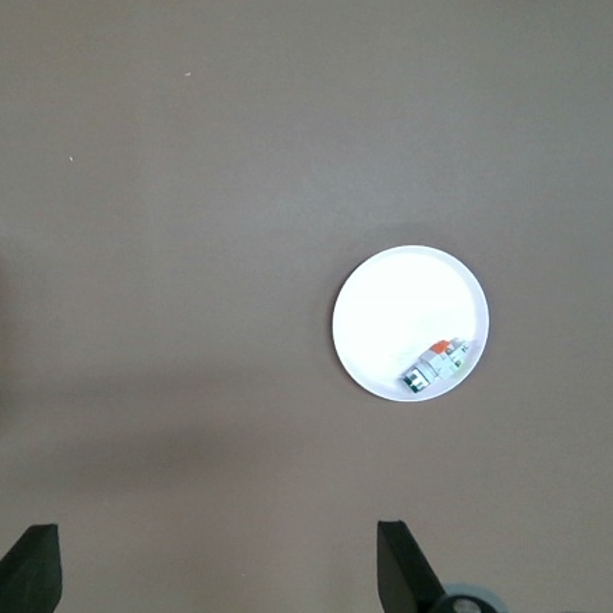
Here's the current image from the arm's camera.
Prompt: The white plate near 410,298: how wide in mm? Just the number.
Response: 184

